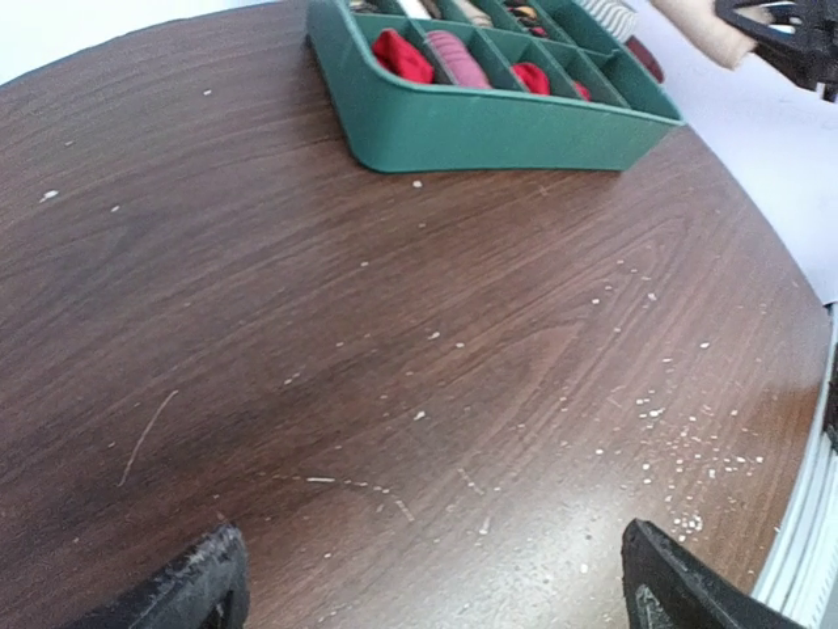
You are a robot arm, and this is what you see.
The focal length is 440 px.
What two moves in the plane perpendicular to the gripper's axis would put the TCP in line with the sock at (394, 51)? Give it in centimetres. Left: 2.9 centimetres; up: 14.5 centimetres
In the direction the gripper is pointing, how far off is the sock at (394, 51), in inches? Approx. 9.6 inches
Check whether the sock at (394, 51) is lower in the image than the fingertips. No
